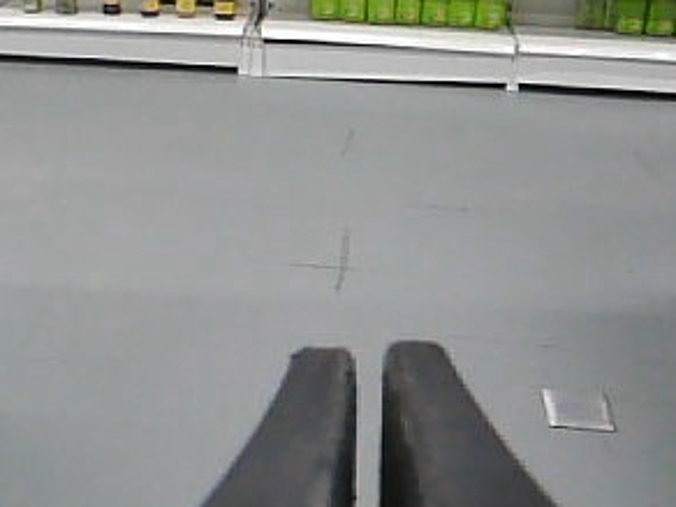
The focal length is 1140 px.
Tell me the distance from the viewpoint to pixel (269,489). 0.09 meters
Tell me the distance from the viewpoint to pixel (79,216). 2.72 meters
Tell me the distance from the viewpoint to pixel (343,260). 2.56 meters
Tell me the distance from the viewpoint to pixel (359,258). 2.57 meters
